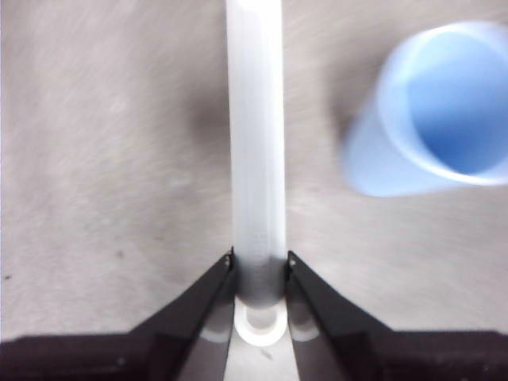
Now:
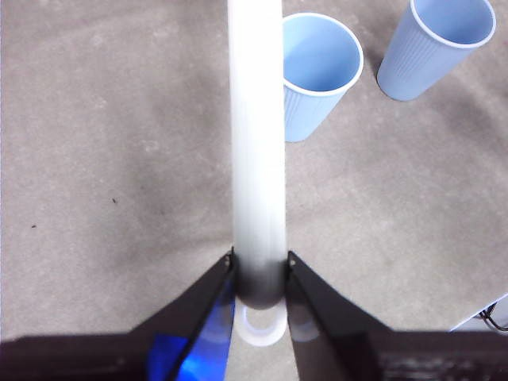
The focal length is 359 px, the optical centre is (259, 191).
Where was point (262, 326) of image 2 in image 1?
moved
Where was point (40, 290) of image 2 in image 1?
hidden
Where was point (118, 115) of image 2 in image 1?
[140, 127]
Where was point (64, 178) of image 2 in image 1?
[57, 211]
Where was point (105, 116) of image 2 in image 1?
[121, 126]
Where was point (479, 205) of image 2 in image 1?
out of view
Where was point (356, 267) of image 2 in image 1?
out of view
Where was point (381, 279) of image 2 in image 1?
out of view
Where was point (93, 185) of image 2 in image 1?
[94, 227]
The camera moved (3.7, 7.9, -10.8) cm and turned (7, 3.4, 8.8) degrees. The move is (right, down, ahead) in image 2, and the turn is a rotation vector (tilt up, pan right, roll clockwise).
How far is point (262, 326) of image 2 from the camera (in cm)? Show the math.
Same point in image 1: it moved, so can't triangulate
Estimated depth ~ 13.5 cm
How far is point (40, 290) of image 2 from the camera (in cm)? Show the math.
Same point in image 1: hidden, so can't triangulate
Estimated depth ~ 31.2 cm
